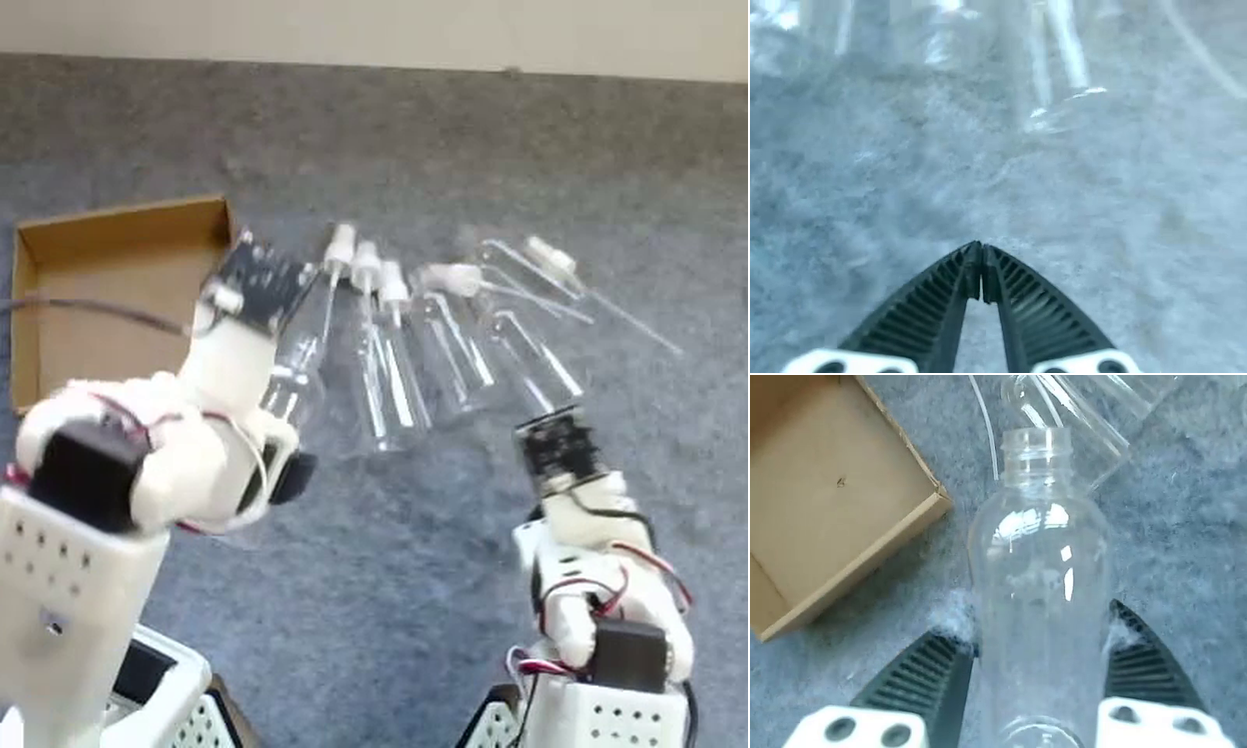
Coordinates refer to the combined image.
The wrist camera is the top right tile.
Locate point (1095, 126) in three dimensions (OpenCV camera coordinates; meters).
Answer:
(0.046, -0.032, 0.183)

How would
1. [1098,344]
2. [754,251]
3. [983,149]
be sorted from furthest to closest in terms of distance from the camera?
[983,149] > [754,251] > [1098,344]

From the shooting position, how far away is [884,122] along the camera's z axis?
0.152 meters

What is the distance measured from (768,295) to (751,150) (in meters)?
0.056

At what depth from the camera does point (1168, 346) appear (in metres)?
0.171

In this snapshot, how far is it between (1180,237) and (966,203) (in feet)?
0.375

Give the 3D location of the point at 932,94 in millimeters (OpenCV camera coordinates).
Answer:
(-34, -43, 161)

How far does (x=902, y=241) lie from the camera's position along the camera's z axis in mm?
144

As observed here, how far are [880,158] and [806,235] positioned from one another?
0.041 m

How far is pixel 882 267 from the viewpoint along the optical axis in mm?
141

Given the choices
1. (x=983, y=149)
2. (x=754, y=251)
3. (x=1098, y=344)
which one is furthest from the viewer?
(x=983, y=149)

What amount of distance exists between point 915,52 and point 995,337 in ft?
0.435

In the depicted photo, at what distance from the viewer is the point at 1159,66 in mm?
204

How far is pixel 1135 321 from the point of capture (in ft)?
0.552

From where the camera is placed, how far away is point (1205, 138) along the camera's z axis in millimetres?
204

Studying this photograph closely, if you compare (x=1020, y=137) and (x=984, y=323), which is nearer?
(x=984, y=323)

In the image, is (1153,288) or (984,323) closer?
(984,323)

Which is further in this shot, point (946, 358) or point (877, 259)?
point (877, 259)

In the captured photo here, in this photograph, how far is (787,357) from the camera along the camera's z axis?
12.6 cm

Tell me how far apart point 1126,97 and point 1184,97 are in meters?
0.039

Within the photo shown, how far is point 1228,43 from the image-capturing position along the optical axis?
0.225 m

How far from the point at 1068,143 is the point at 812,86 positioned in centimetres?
11.8

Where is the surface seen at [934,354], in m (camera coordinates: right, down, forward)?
(-0.016, 0.037, 0.078)
